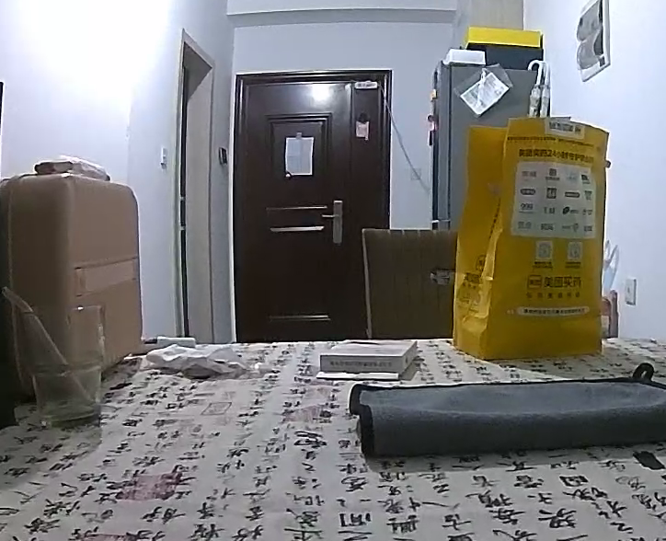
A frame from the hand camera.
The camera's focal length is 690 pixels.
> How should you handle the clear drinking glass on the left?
Grip gently and keep it upright
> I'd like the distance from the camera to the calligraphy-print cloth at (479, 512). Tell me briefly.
Along the camera's viewing axis, the calligraphy-print cloth at (479, 512) is 37 cm out.
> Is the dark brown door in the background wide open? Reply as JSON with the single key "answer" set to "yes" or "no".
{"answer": "no"}
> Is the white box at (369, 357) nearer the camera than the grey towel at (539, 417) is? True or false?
false
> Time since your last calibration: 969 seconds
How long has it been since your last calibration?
969 seconds
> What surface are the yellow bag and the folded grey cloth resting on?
A table covered with a calligraphy-print cloth
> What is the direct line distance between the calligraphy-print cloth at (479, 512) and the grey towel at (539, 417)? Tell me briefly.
The calligraphy-print cloth at (479, 512) and the grey towel at (539, 417) are 13 cm apart.
